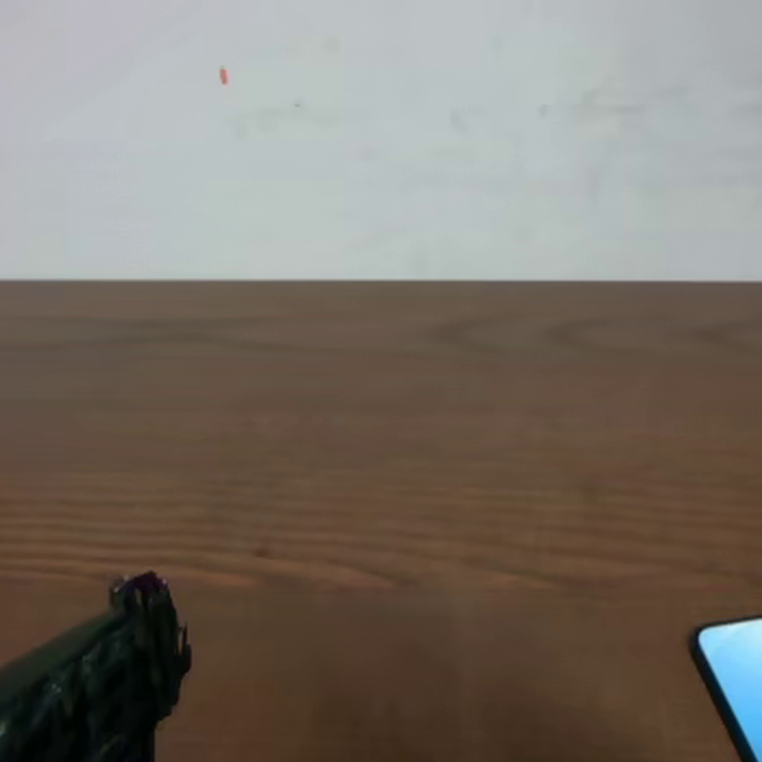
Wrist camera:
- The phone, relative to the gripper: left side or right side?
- Right.
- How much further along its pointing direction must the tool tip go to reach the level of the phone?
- ~5.4 in.
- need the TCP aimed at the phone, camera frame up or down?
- Down.
